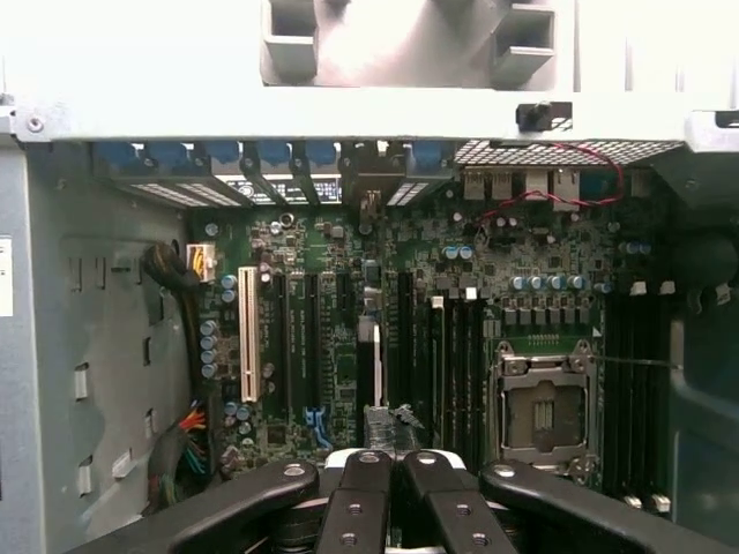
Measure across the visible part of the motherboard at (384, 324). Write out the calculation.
Actual span ≈ 27.6 cm
Endpoints: (199, 318), (607, 333)
Span in the image = √((607 - 199)² + (333 - 318)²) = 408 px
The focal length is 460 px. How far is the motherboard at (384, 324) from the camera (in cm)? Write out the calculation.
Depth = focal length · actual span / span in the image = 460 · 27.6 / 408 = 31.1 cm
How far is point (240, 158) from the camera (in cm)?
18.9
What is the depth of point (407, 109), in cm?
15.0
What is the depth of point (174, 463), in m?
0.238
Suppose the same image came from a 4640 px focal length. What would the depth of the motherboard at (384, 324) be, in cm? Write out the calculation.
Depth = focal length · actual span / span in the image = 4640 · 27.6 / 408 = 313.9 cm
